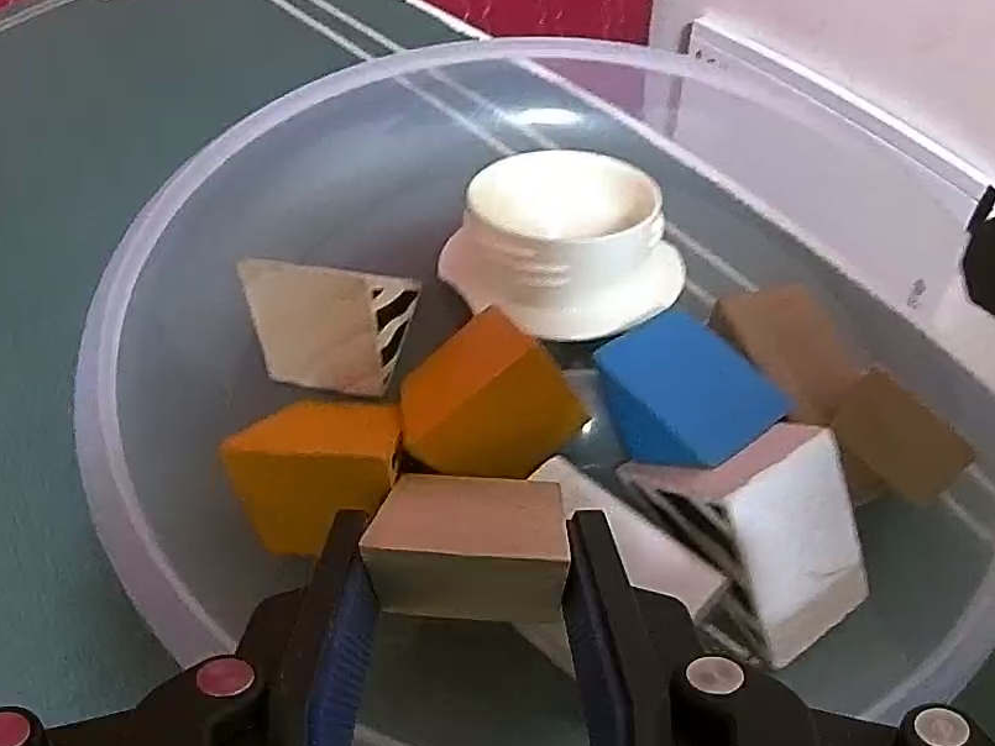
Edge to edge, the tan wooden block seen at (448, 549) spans 30 mm.
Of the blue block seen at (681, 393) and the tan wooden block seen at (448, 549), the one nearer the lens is the tan wooden block.
